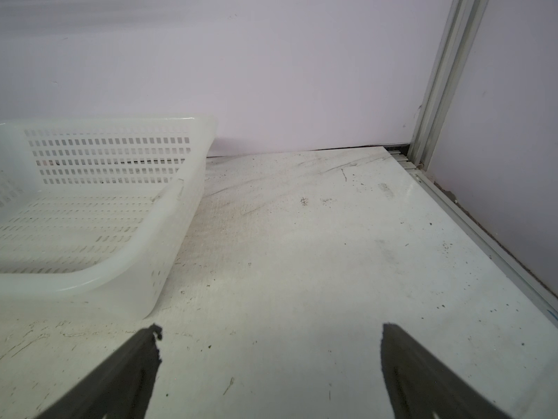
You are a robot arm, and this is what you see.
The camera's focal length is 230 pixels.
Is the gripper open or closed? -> The gripper is open, with its two fingers spread apart.
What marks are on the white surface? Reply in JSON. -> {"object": "white surface", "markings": ["scuffs", "scratches", "dark specks"]}
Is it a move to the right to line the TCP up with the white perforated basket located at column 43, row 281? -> no
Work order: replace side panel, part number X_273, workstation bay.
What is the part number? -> The part number is X_273.
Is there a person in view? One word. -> No
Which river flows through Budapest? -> The Danube flows through Budapest.
